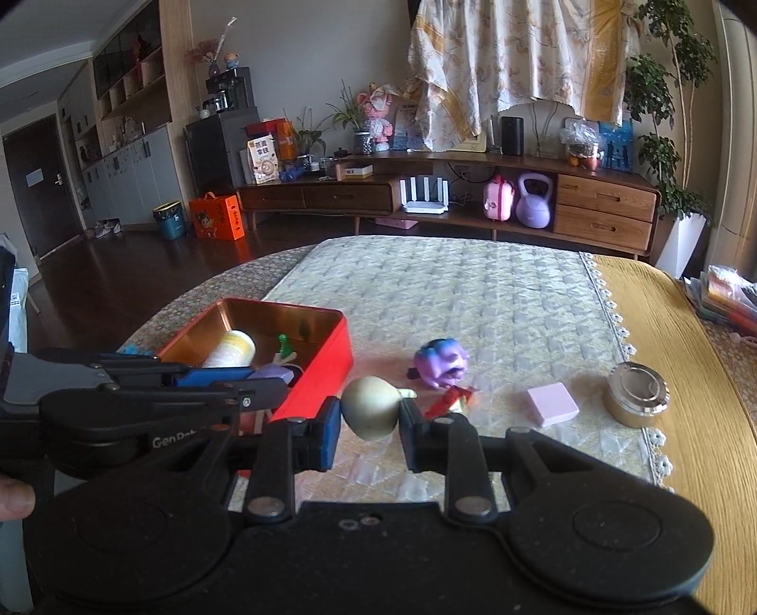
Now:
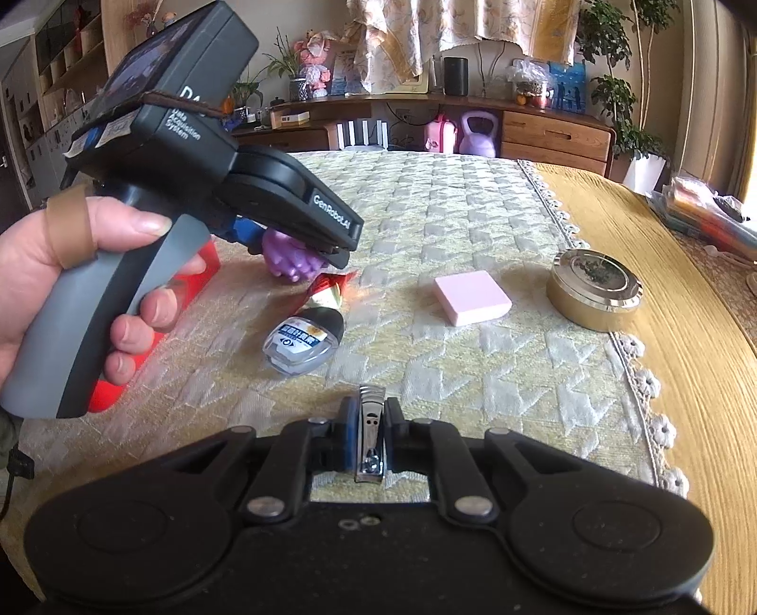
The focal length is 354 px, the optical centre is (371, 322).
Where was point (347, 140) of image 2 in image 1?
[409, 196]
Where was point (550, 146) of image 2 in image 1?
[600, 208]
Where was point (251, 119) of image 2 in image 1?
[315, 168]
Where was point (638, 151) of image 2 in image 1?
[681, 211]
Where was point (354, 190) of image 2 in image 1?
[450, 289]
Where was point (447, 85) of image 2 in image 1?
[504, 145]
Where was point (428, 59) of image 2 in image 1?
[487, 119]
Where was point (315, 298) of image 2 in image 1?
[451, 407]
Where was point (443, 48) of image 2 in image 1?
[500, 108]
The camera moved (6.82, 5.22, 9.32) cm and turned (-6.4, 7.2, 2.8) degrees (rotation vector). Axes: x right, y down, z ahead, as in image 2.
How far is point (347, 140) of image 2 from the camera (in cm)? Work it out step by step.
Match in image 1: (409, 196)
Lens distortion: too large to triangulate
Estimated depth ≈ 166.9 cm
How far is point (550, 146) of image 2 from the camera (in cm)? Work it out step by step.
Match in image 1: (600, 208)
Lens distortion: too large to triangulate
Estimated depth ≈ 123.3 cm
